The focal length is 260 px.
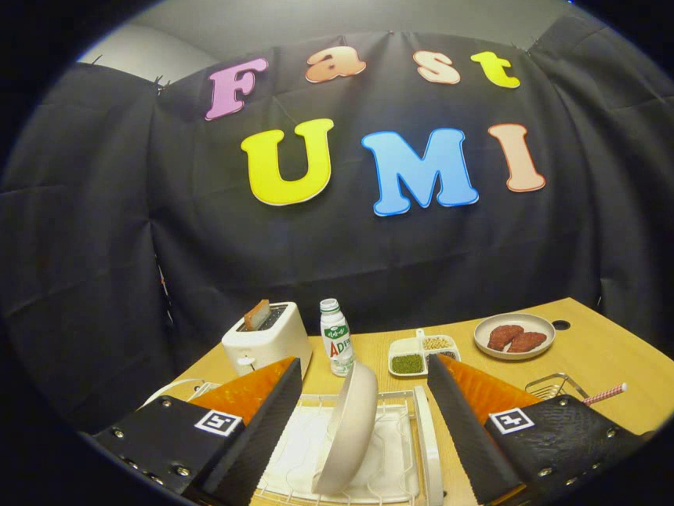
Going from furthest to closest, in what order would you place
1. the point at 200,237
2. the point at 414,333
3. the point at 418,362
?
the point at 200,237, the point at 414,333, the point at 418,362

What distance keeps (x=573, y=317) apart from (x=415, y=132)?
76.7 centimetres

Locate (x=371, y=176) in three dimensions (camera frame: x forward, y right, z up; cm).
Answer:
(73.3, 9.7, 26.5)

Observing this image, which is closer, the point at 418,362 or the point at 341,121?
the point at 418,362

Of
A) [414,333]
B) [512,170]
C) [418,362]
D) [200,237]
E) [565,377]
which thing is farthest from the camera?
[200,237]

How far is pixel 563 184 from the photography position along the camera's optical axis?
2.052ft

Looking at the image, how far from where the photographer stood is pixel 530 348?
36.1 cm

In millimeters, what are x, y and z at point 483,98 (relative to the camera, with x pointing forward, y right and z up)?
(643, 498, 649)

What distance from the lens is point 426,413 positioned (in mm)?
212

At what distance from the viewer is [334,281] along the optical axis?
2.589 ft

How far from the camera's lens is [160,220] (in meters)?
0.829

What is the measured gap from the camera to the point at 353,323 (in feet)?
2.628

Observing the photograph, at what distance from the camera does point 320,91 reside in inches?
27.94

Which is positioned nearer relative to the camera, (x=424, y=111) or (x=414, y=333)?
(x=414, y=333)

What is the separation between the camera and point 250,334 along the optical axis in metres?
0.442

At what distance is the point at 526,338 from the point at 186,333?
1.151 m

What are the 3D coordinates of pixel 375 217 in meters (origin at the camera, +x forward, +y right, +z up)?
(0.748, 0.111, 0.121)

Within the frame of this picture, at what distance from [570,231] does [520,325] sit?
543 millimetres

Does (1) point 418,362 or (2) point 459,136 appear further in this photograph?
(2) point 459,136

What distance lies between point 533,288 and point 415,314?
450mm

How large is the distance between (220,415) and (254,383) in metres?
0.040

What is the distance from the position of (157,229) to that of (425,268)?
3.296ft

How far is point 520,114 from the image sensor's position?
24.59 inches
